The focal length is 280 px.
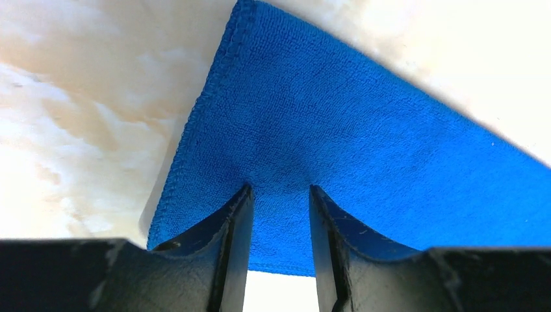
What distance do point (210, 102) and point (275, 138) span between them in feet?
0.119

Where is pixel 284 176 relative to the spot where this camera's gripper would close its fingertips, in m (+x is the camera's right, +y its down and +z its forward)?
(0.003, -0.008, 0.003)

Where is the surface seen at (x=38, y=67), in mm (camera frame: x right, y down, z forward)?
(-83, -30, 96)

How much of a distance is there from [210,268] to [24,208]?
4.61 inches

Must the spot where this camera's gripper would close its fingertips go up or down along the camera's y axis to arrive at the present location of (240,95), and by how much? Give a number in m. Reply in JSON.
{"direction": "up", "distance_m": 0.045}

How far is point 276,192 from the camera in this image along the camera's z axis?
0.157 m

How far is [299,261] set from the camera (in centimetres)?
19.0

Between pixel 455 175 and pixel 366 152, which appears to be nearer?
pixel 366 152

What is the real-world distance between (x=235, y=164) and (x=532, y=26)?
0.165 meters

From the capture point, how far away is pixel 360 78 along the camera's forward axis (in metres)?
0.130

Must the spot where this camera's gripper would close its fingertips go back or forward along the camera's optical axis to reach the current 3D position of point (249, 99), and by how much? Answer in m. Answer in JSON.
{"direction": "back", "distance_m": 0.026}

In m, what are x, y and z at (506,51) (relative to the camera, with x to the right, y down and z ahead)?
(0.118, -0.055, 0.145)

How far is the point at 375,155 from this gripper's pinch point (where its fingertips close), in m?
0.058

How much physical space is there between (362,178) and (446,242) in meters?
0.120

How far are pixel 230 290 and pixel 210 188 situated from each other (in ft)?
0.229

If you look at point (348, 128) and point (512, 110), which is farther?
point (512, 110)

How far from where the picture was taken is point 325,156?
0.151 meters

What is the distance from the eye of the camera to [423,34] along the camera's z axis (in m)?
0.127

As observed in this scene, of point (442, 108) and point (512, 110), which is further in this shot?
point (512, 110)

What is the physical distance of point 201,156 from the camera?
0.132m

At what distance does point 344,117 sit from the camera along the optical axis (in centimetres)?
14.0

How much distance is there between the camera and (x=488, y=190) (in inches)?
8.04

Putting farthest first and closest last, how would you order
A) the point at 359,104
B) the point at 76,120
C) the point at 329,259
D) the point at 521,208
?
the point at 521,208, the point at 359,104, the point at 76,120, the point at 329,259

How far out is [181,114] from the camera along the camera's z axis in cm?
11.9

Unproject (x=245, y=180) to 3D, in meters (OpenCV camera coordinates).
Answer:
(-0.018, 0.013, 0.147)

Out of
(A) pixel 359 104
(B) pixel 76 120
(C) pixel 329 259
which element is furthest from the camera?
(A) pixel 359 104

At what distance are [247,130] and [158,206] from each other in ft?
0.194
